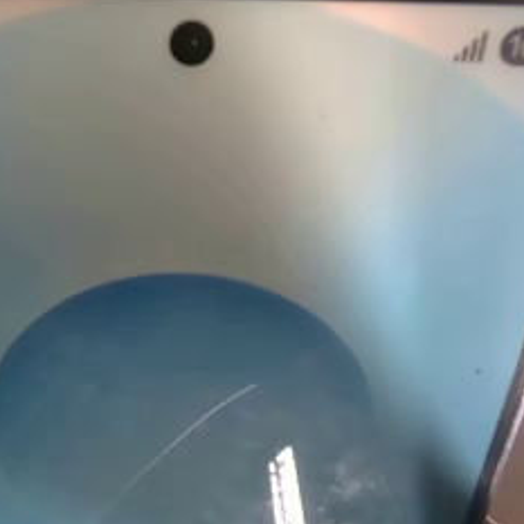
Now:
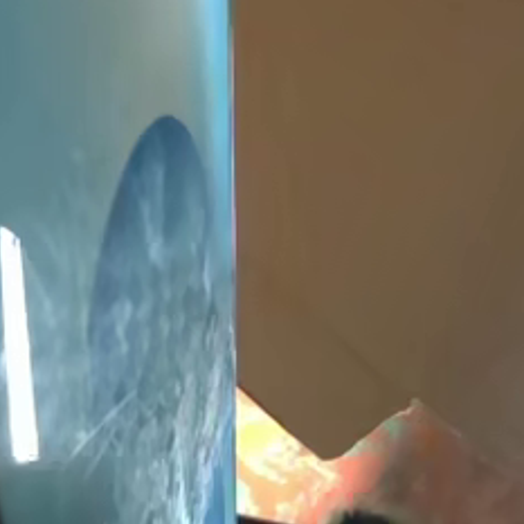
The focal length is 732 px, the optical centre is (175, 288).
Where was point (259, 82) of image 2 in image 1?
out of view
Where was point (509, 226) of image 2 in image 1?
hidden
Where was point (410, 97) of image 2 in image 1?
out of view
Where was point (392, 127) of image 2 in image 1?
hidden
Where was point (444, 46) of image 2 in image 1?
out of view
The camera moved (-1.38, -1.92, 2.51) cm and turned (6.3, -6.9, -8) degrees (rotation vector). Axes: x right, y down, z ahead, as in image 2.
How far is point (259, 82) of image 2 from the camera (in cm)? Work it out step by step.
In image 1: out of view, so can't triangulate
Depth by eye ≈ 79.0 cm
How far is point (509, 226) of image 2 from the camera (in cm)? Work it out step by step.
In image 1: hidden, so can't triangulate
Depth by eye ≈ 76.0 cm
